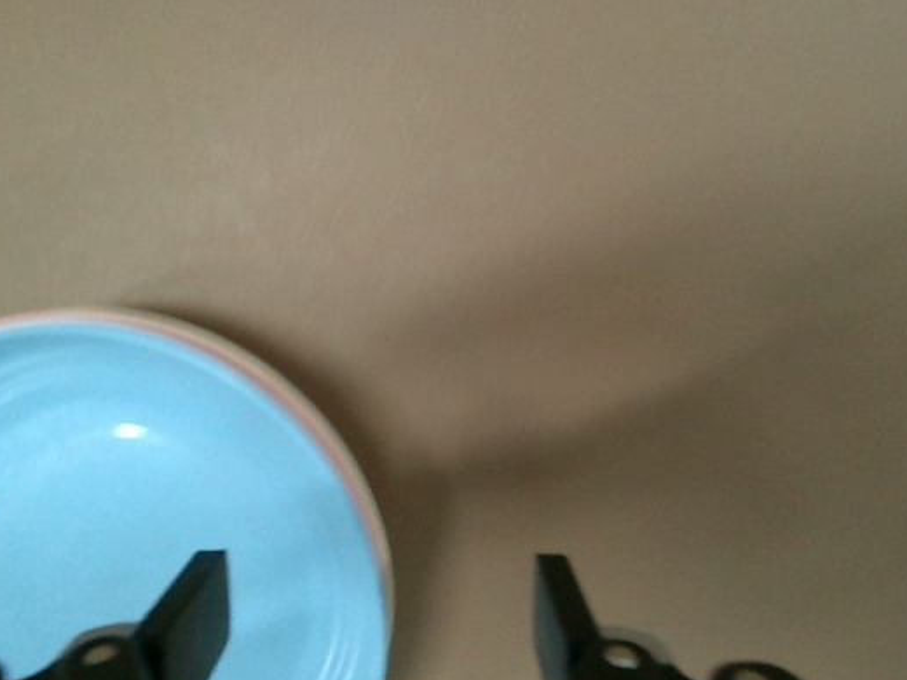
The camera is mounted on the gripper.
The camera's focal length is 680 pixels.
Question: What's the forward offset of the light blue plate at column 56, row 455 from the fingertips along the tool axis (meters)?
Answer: The light blue plate at column 56, row 455 is 0.083 meters ahead.

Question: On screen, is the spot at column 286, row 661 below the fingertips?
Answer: Yes.

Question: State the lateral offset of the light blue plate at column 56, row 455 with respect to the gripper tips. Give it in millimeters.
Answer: About 125 millimeters to the left.

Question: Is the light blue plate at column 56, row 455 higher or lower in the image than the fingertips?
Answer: In the image, the light blue plate at column 56, row 455 appears higher than the fingertips.

